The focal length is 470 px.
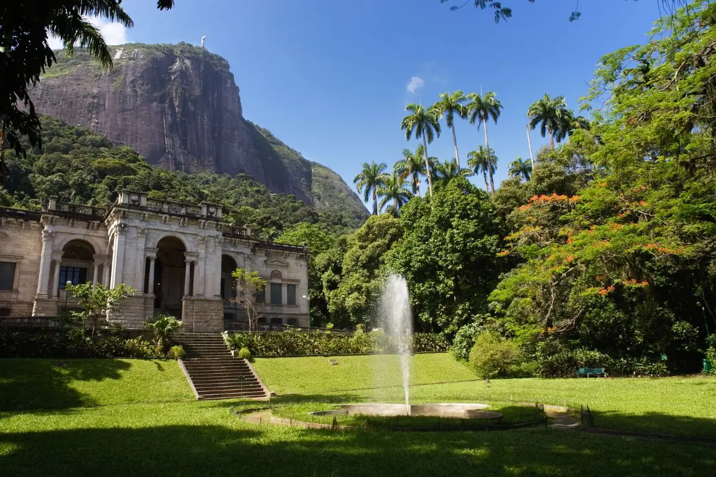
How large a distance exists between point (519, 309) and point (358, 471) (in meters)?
21.9

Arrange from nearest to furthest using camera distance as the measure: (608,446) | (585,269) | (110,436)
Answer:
1. (608,446)
2. (110,436)
3. (585,269)

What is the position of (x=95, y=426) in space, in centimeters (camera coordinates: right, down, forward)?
(-563, 402, 996)

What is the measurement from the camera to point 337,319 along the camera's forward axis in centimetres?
4078

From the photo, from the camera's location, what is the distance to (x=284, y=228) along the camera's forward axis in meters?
69.8

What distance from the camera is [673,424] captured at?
9.27 m

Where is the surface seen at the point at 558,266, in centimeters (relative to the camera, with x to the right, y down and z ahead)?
(853, 121, 1983)

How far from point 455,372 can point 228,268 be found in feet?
66.0

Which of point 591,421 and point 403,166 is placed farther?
point 403,166

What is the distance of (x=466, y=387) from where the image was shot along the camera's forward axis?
65.7 feet

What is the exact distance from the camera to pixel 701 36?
37.5 ft

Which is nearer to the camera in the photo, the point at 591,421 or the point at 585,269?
the point at 591,421

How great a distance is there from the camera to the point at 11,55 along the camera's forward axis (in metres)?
6.57

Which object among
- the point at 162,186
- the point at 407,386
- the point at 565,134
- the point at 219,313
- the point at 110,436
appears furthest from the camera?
the point at 162,186

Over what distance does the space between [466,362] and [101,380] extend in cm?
1924

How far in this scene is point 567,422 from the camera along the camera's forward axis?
33.7ft

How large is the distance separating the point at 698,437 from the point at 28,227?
3440cm

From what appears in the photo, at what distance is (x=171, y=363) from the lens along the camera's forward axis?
67.7 ft

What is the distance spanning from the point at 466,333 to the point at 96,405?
66.4 feet

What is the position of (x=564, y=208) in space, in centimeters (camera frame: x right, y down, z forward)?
(1124, -161, 2528)

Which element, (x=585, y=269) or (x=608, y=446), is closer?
(x=608, y=446)

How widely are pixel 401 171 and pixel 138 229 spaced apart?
28193mm

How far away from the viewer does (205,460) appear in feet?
21.6
